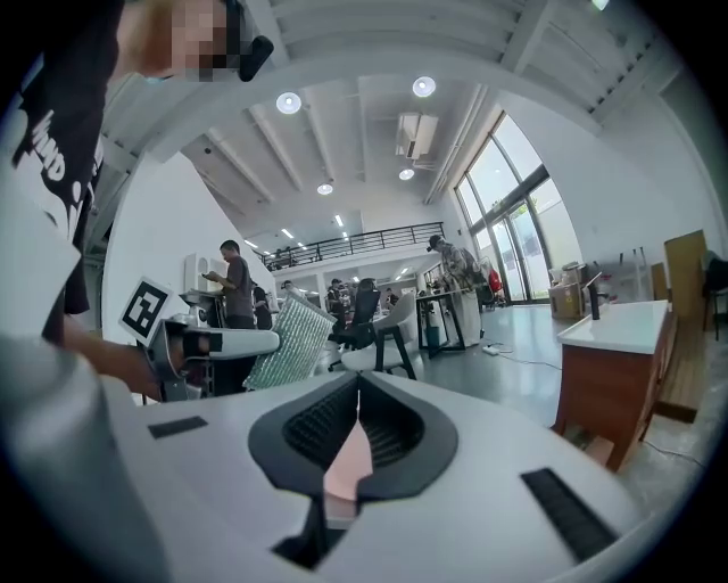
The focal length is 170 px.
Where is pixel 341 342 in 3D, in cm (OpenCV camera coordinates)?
(-25.5, 67.3, 198.6)

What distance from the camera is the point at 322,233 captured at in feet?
20.743

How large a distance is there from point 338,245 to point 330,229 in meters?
0.701

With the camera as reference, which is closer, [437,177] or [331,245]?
[437,177]

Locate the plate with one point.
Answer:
(348,462)

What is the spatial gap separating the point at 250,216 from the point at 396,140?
19.772ft

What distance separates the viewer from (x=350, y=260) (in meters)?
6.042

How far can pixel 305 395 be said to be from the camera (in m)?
0.073

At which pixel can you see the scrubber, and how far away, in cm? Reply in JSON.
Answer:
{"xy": [290, 341], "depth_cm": 19.7}

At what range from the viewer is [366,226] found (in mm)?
6274

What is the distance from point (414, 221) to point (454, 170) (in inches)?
92.62

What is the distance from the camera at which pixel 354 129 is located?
13.372 ft

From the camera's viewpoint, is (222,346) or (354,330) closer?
(222,346)

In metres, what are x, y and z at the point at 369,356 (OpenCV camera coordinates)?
(0.037, 0.435, 1.003)

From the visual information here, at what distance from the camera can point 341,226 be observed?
6.273 m

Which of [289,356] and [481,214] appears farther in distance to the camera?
[481,214]

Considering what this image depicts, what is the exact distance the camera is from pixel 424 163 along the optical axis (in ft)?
15.700

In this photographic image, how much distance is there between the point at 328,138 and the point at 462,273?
17.994 feet

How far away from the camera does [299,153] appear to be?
4.624 m
